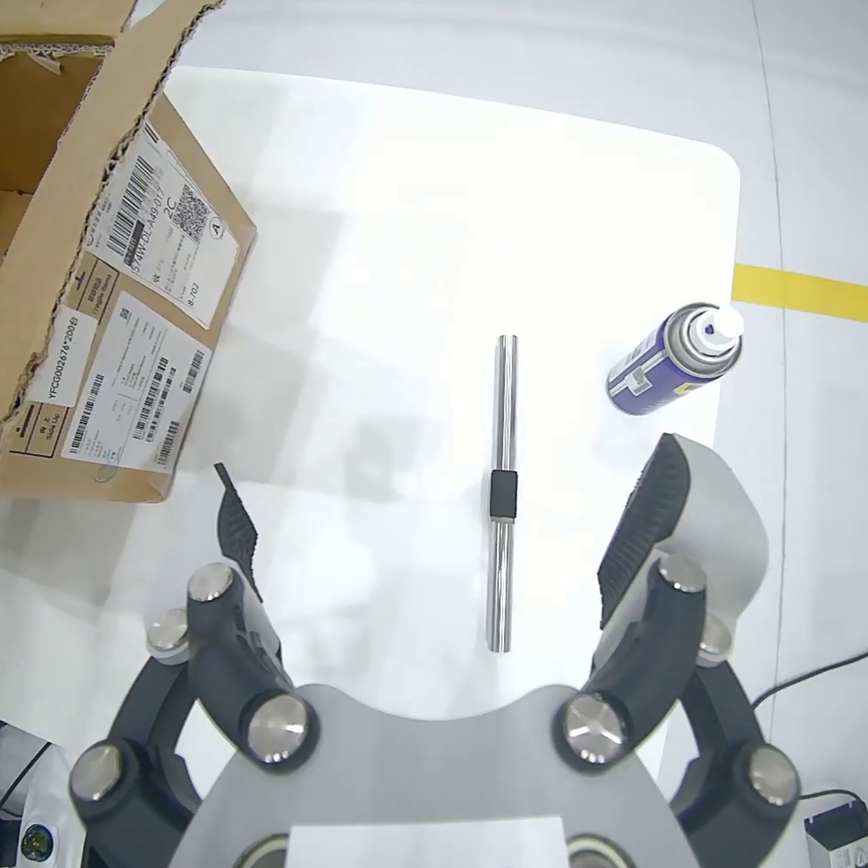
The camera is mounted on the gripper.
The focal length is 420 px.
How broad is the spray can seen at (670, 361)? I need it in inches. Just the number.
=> 2
